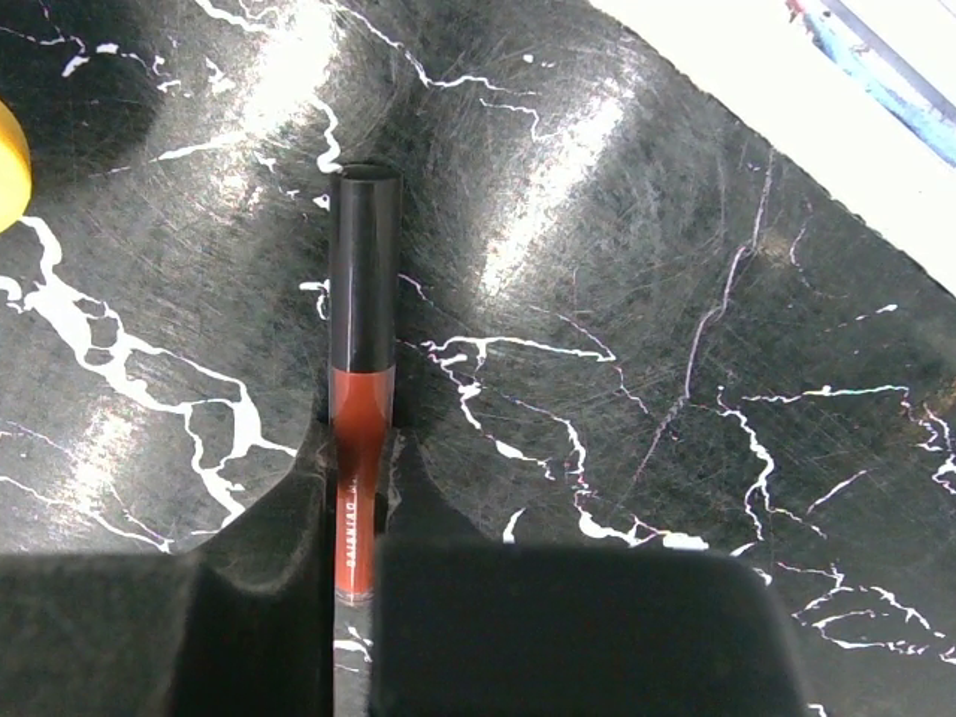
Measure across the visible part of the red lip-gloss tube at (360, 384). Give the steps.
Actual size ≈ 1.3 cm
Edge pixels: (330, 384), (392, 384)
Apparent size = 392 − 330 = 62 px
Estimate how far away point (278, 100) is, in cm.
12.0
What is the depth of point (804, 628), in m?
0.180
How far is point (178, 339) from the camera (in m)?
0.141
